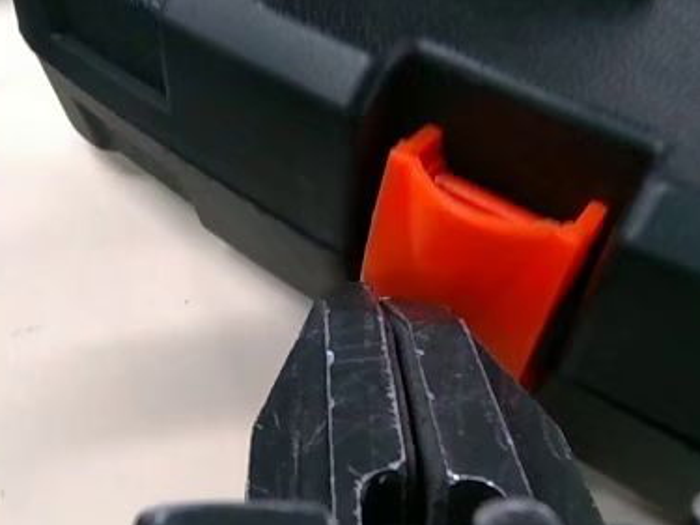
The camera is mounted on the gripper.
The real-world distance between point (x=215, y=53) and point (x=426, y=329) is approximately 5.4 cm.
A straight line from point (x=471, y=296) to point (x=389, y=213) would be 1.6 cm long.
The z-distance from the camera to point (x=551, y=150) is 9.7 cm.
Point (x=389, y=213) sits 10.6 cm from the camera.
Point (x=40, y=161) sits 17.0 cm from the camera.
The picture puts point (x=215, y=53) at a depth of 11.1 cm.
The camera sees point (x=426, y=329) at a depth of 8.9 cm.
